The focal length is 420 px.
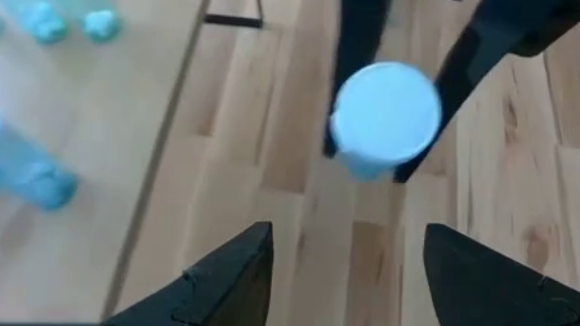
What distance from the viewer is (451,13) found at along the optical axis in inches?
16.88

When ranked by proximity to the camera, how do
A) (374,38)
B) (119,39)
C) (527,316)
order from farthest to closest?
(119,39)
(374,38)
(527,316)

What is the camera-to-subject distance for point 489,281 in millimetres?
72

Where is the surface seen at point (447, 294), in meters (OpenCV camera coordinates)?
(0.035, 0.029, 0.089)

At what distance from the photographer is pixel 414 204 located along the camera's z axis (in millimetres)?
348

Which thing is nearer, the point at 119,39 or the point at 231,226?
the point at 119,39

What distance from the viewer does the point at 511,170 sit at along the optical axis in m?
0.355

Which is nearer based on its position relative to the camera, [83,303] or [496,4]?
[496,4]

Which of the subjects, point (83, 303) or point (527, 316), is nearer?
point (527, 316)

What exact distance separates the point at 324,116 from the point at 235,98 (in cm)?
8.6

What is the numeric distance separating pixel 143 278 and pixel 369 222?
18.7cm

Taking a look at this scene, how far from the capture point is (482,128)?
1.224 ft

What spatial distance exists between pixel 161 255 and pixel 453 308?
0.295 metres

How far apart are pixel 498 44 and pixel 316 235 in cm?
24.1

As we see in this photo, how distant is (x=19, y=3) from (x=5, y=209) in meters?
0.110

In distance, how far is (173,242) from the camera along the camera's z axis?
0.347 m

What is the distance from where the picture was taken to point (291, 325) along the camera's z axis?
31.5 centimetres

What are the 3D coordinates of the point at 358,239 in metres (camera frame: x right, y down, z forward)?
(0.057, 0.062, 0.339)

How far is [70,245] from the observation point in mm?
198

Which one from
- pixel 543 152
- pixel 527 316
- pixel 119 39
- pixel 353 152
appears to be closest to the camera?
pixel 527 316

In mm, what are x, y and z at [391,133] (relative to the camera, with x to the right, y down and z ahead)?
(26, -7, 104)

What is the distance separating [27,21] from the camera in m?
0.245

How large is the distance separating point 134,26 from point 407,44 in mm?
268
